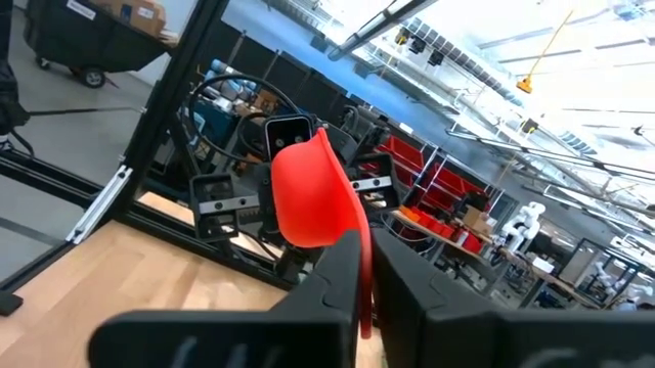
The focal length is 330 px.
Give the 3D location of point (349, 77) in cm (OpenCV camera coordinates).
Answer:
(28.3, -159.4, 486.1)

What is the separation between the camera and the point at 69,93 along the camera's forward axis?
11.925ft

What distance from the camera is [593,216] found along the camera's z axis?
481.7 cm

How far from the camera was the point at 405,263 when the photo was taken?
0.079m

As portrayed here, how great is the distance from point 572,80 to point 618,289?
262.4 centimetres

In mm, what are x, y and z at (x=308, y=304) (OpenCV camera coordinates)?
(-4, 22, 60)

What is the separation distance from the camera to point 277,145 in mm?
309

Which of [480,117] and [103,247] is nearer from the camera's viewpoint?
[103,247]

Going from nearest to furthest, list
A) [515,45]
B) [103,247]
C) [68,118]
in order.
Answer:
[103,247], [68,118], [515,45]

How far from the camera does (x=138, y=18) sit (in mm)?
3988

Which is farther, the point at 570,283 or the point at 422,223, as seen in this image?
the point at 570,283

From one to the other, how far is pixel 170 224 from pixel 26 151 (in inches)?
10.97

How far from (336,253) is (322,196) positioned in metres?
0.070

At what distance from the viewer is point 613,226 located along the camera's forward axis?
183.00 inches

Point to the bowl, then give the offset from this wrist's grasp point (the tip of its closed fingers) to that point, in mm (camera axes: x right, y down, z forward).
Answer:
(310, 194), offset (-20, -14, 47)

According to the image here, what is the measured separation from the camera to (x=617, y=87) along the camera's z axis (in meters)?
3.387

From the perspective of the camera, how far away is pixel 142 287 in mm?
491

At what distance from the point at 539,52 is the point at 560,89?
662 mm
